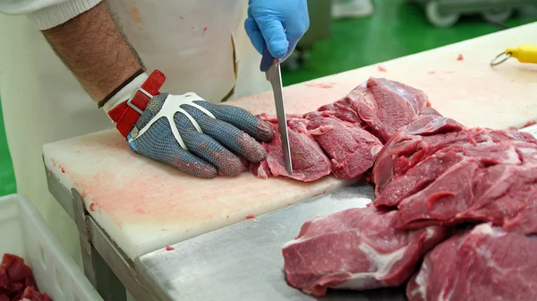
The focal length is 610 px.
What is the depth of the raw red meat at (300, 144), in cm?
61.7
